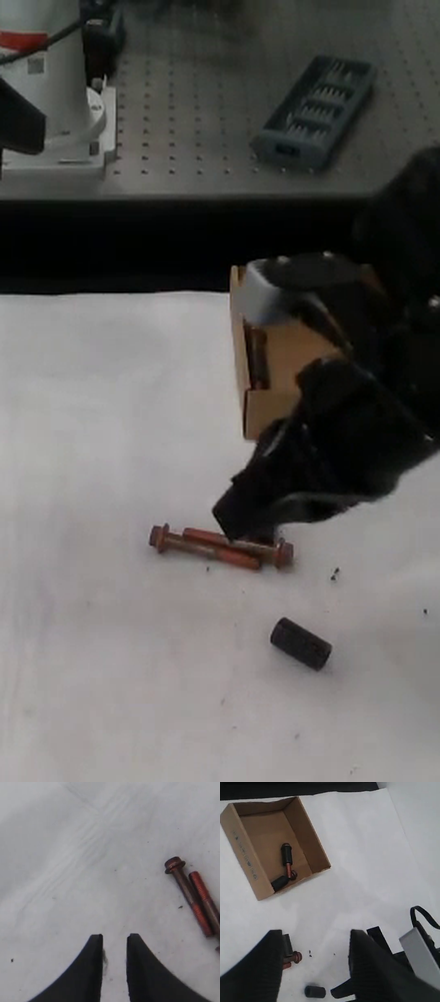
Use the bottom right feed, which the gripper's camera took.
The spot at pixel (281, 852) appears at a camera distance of 426 mm.
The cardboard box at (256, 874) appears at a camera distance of 354 mm.
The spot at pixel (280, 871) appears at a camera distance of 417 mm.
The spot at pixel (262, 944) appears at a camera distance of 97 mm.
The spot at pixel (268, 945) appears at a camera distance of 96 mm.
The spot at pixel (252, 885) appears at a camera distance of 372 mm.
